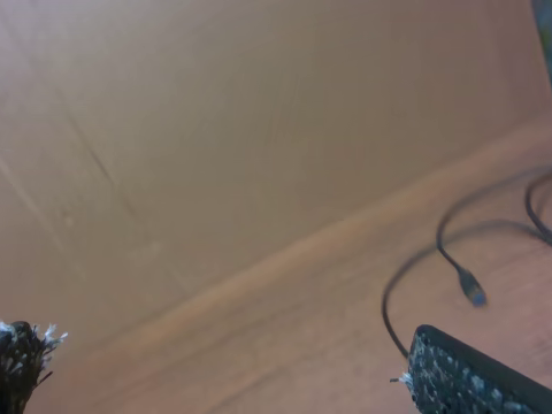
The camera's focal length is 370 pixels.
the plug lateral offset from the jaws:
Right by 8.8 inches
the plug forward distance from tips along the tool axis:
8.3 inches
